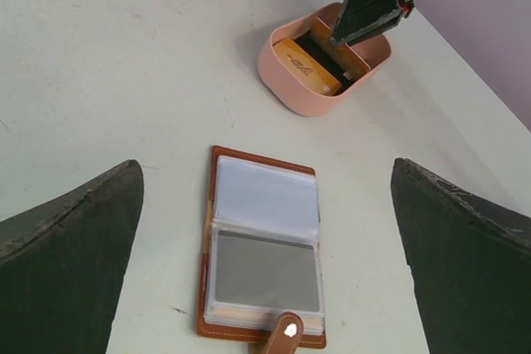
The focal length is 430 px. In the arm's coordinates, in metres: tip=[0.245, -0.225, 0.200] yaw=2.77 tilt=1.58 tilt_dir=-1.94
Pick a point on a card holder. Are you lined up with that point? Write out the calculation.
Card holder: pixel (261, 267)
Going straight down, the gripper lands at: (146, 313)
Gap right in the picture ≈ 0.079 m
Gap up in the picture ≈ 0.038 m
Picture right, in the arm's axes = (cos(yaw), sin(yaw)) = (cos(2.77), sin(2.77)) = (-0.932, 0.363)
Picture up, in the arm's axes = (-sin(yaw), cos(yaw)) = (-0.363, -0.932)
Move = gap right * picture right + gap up * picture up = 0.079 * (-0.932, 0.363) + 0.038 * (-0.363, -0.932) = (-0.087, -0.007) m
New position = tip + move = (0.245, -0.225) + (-0.087, -0.007) = (0.158, -0.232) m
Distance to move = sqrt((-0.087)^2 + (-0.007)^2) = 0.087 m
Lined up (within 0.02 m)? 0.087 >= 0.02, so no
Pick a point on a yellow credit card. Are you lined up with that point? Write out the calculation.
Yellow credit card: pixel (310, 72)
Going straight down, the gripper lands at: (146, 313)
Gap right in the picture ≈ 0.132 m
Gap up in the picture ≈ 0.263 m
Picture right, in the arm's axes = (cos(yaw), sin(yaw)) = (cos(2.77), sin(2.77)) = (-0.932, 0.363)
Picture up, in the arm's axes = (-sin(yaw), cos(yaw)) = (-0.363, -0.932)
Move = gap right * picture right + gap up * picture up = 0.132 * (-0.932, 0.363) + 0.263 * (-0.363, -0.932) = (-0.218, -0.197) m
New position = tip + move = (0.245, -0.225) + (-0.218, -0.197) = (0.027, -0.422) m
Distance to move = sqrt((-0.218)^2 + (-0.197)^2) = 0.294 m
Lined up (within 0.02 m)? 0.294 >= 0.02, so no
